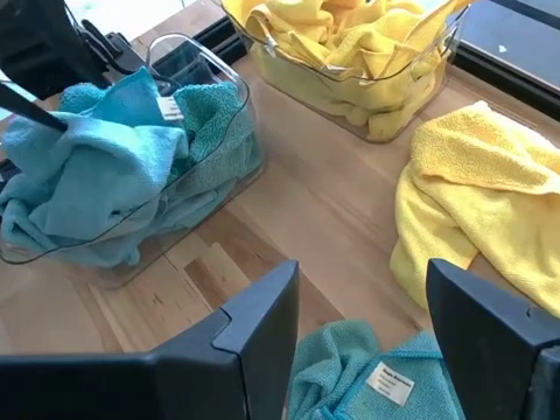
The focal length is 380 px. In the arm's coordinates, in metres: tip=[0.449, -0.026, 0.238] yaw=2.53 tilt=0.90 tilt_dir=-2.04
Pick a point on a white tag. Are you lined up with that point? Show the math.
White tag: at (389, 383)
Going straight down, the gripper lands at: (395, 373)
Error right in the image ≈ -0.005 m
Error up in the image ≈ -0.007 m
Image right, in the arm's axes = (cos(yaw), sin(yaw)) = (cos(2.53), sin(2.53)) = (-0.819, 0.574)
Image up, in the arm's axes = (-sin(yaw), cos(yaw)) = (-0.574, -0.819)
Move = error right × image right + error up × image up = -0.005 × (-0.819, 0.574) + (-0.007) × (-0.574, -0.819) = (0.008, 0.003) m
Goal = tip + move = (0.449, -0.026) + (0.008, 0.003) = (0.457, -0.023) m
Distance to move = √(0.008² + 0.003²) = 0.009 m
Lined up (within 0.02 m)? 0.009 < 0.02, so yes
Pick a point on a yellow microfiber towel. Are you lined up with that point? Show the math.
Yellow microfiber towel: at (484, 197)
Going straight down, the gripper lands at: (395, 373)
Error right in the image ≈ 0.098 m
Error up in the image ≈ 0.155 m
Image right, in the arm's axes = (cos(yaw), sin(yaw)) = (cos(2.53), sin(2.53)) = (-0.819, 0.574)
Image up, in the arm's axes = (-sin(yaw), cos(yaw)) = (-0.574, -0.819)
Move = error right × image right + error up × image up = 0.098 × (-0.819, 0.574) + 0.155 × (-0.574, -0.819) = (-0.169, -0.071) m
Goal = tip + move = (0.449, -0.026) + (-0.169, -0.071) = (0.280, -0.097) m
Distance to move = √((-0.169)² + (-0.071)²) = 0.183 m
Lined up (within 0.02 m)? 0.183 ≥ 0.02, so no
